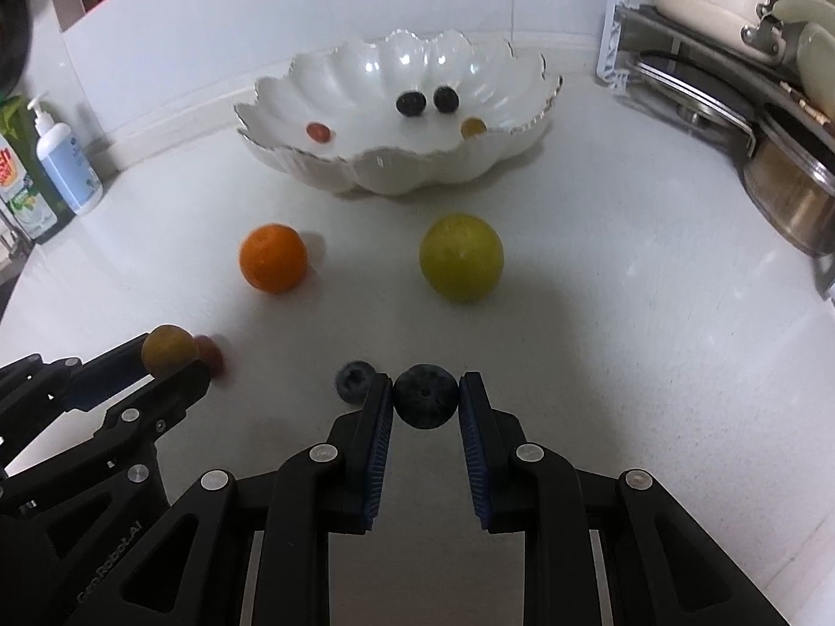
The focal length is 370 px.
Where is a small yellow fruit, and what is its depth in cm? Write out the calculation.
Pixel: (461, 250)
Edge pixels: (427, 232), (497, 282)
Span in the image = √((497 - 427)² + (282 - 232)²) = 86 px
Physical span ≈ 4.7 cm
Distance = focal length · physical span / span in the image = 370 · 4.7 / 86 = 20.2 cm
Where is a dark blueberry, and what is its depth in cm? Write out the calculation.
Pixel: (425, 390)
Edge pixels: (426, 364), (426, 429)
Span in the image = 429 - 364 = 65 px
Physical span ≈ 2.2 cm
Distance = focal length · physical span / span in the image = 370 · 2.2 / 65 = 12.5 cm
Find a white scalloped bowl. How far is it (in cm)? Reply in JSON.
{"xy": [349, 87], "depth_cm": 36.8}
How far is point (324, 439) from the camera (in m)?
0.17
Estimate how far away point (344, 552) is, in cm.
13.4
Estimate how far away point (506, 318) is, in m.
0.21
